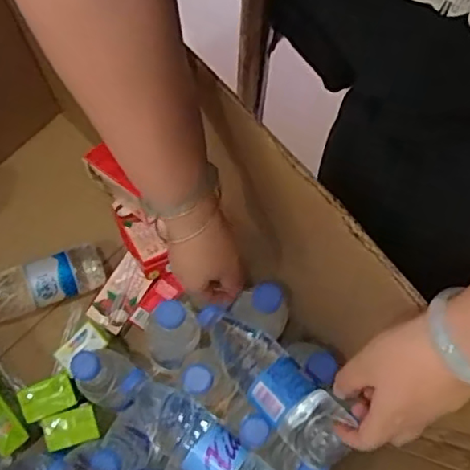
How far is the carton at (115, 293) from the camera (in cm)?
81.5
